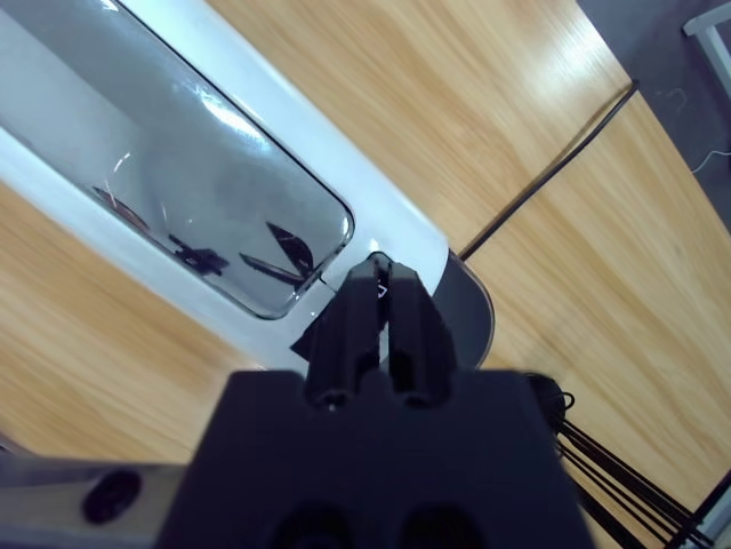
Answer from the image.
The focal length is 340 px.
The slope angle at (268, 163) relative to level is 5 degrees.
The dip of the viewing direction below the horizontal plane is 78 degrees.
